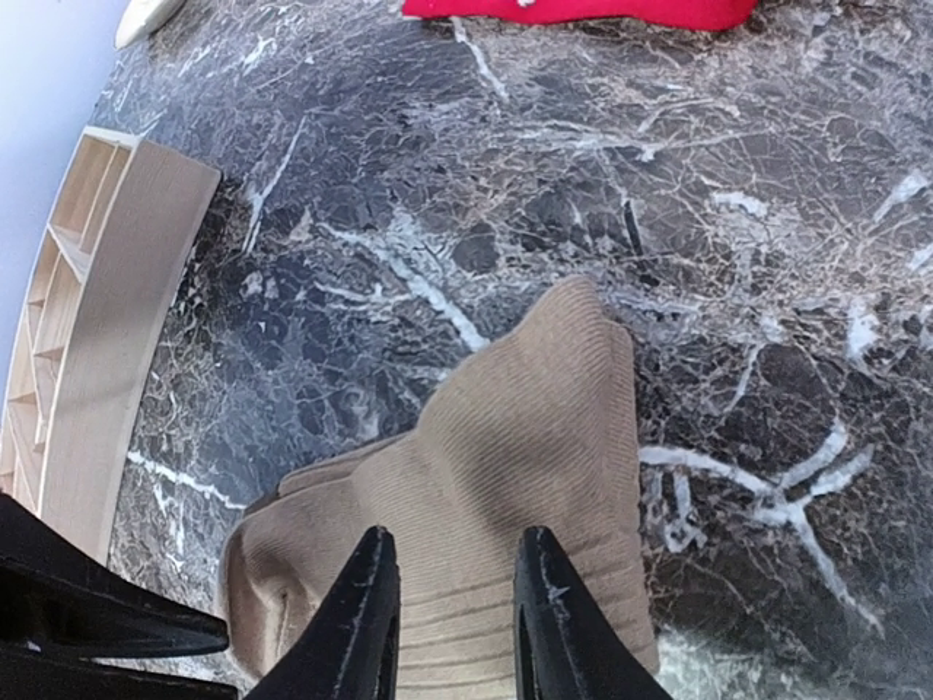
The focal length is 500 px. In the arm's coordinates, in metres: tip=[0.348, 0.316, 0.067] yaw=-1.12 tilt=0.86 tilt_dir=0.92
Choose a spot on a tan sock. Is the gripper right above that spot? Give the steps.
Tan sock: at (522, 444)
Going straight down, the gripper lands at: (526, 501)
Offset right in the image ≈ -0.001 m
Offset up in the image ≈ 0.014 m
Image right, in the arm's axes = (cos(yaw), sin(yaw)) = (cos(-1.12), sin(-1.12)) = (0.436, -0.900)
Image up, in the arm's axes = (-sin(yaw), cos(yaw)) = (0.900, 0.436)
Move = offset right × image right + offset up × image up = -0.001 × (0.436, -0.900) + 0.014 × (0.900, 0.436) = (0.012, 0.007) m
Goal = tip + move = (0.348, 0.316) + (0.012, 0.007) = (0.360, 0.323) m
Length of the move = √(0.012² + 0.007²) = 0.014 m
Lined up (within 0.02 m)? 0.014 < 0.02, so yes
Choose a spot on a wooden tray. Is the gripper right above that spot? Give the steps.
Wooden tray: at (131, 204)
Going straight down, the gripper lands at: (526, 501)
Offset right in the image ≈ -0.194 m
Offset up in the image ≈ 0.121 m
Image right, in the arm's axes = (cos(yaw), sin(yaw)) = (cos(-1.12), sin(-1.12)) = (0.436, -0.900)
Image up, in the arm's axes = (-sin(yaw), cos(yaw)) = (0.900, 0.436)
Move = offset right × image right + offset up × image up = -0.194 × (0.436, -0.900) + 0.121 × (0.900, 0.436) = (0.024, 0.227) m
Goal = tip + move = (0.348, 0.316) + (0.024, 0.227) = (0.372, 0.543) m
Length of the move = √(0.024² + 0.227²) = 0.228 m
Lined up (within 0.02 m)? 0.228 ≥ 0.02, so no
